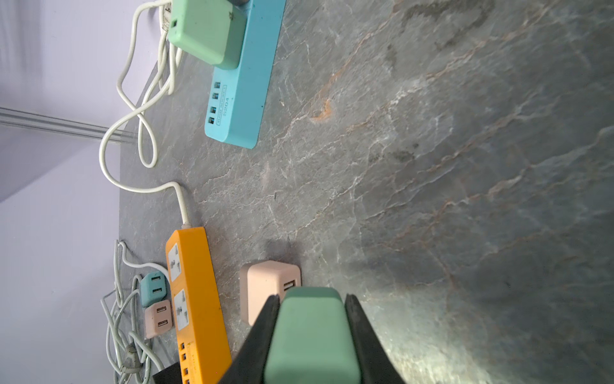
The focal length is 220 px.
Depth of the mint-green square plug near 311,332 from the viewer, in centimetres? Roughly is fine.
7 centimetres
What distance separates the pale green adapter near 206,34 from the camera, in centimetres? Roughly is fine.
15 centimetres
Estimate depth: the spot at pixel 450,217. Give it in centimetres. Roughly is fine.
10 centimetres
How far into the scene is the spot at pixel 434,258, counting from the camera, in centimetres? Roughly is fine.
11 centimetres
